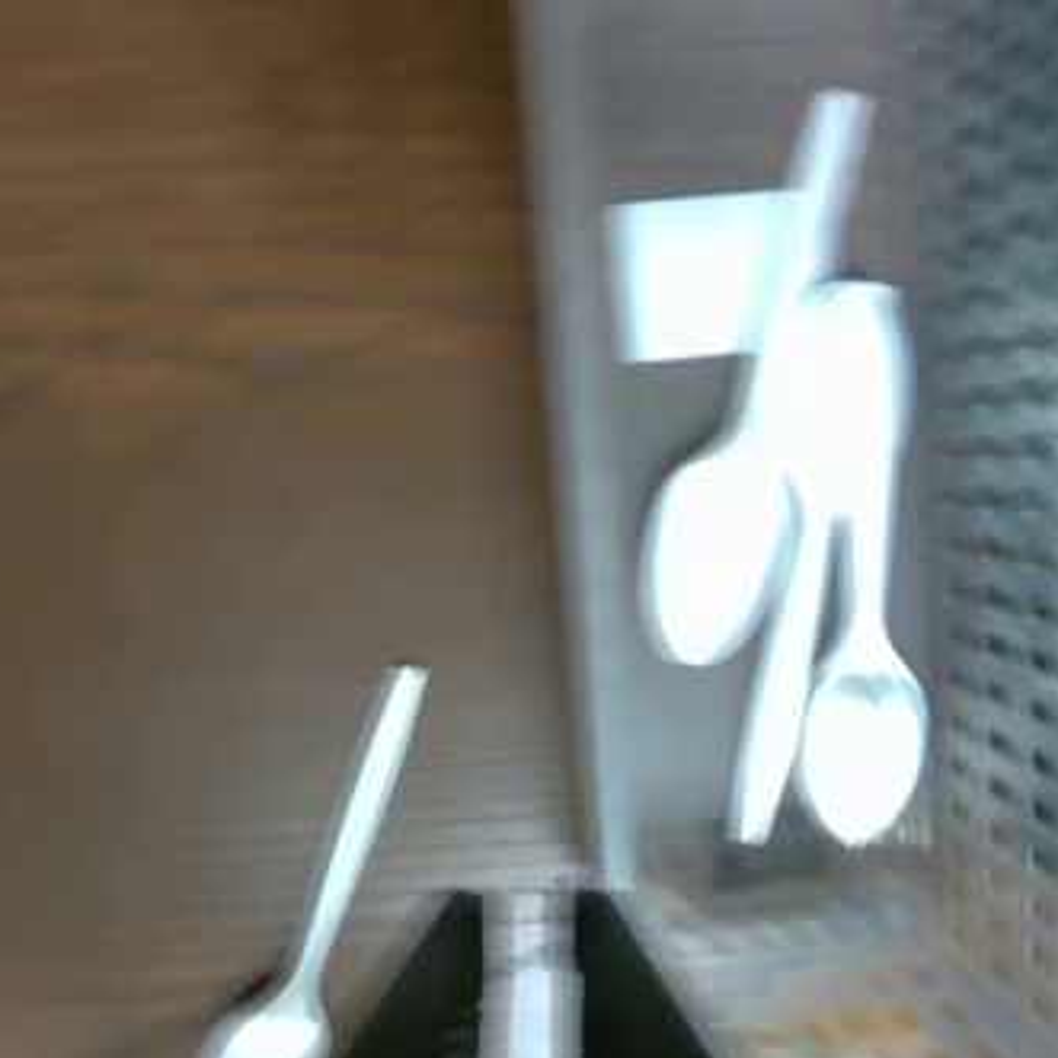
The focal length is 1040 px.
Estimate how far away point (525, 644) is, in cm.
31.1
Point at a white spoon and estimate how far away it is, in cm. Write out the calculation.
Position in the image: (867, 707)
Edges: (857, 842), (883, 286)
Size in the image = √((883 − 857)² + (842 − 286)²) = 557 px
Real size ≈ 16.8 cm
Depth = focal length × real size / size in the image = 1040 × 16.8 / 557 = 31.4 cm
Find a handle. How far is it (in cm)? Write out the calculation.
Position in the image: (391, 720)
Edges: (298, 995), (409, 665)
Size in the image = √((409 − 298)² + (995 − 665)²) = 348 px
Real size ≈ 10.9 cm
Depth = focal length × real size / size in the image = 1040 × 10.9 / 348 = 32.6 cm
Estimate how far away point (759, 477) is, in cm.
30.1
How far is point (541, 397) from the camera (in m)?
0.303
